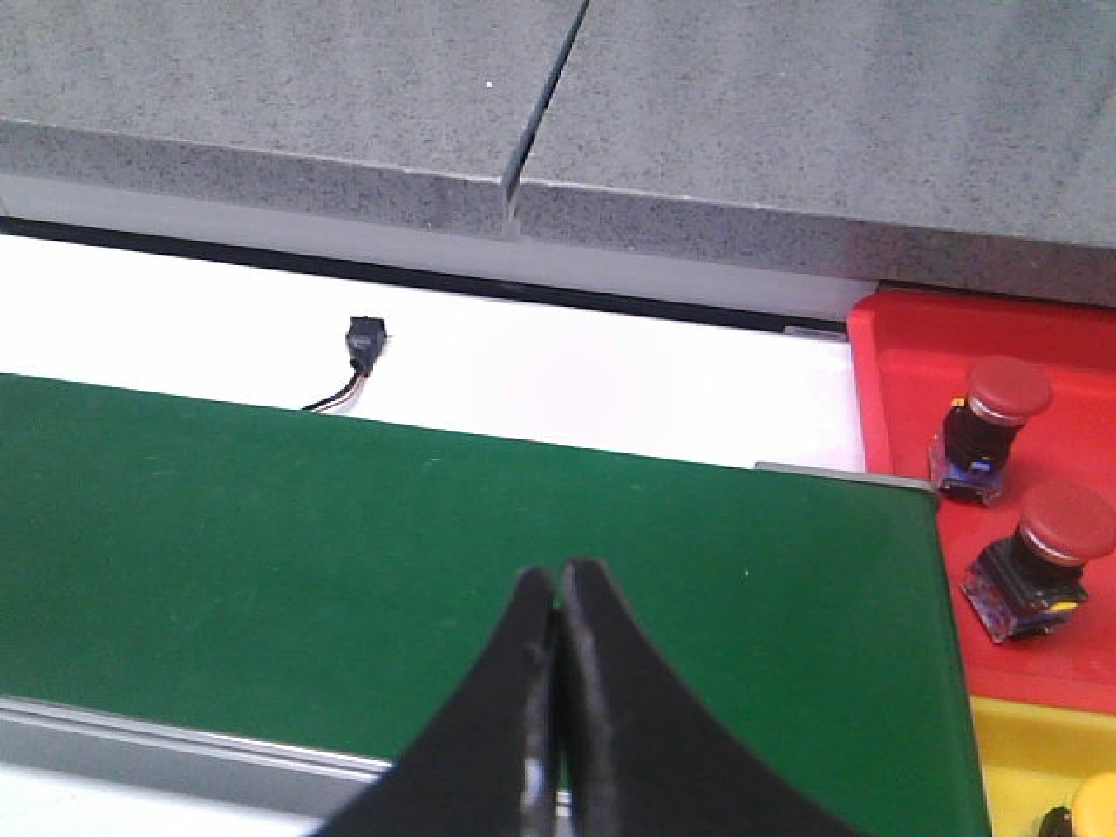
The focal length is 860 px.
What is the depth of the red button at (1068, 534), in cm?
37.2
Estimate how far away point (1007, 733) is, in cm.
34.9
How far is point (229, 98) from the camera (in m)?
0.544
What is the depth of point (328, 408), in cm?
49.4
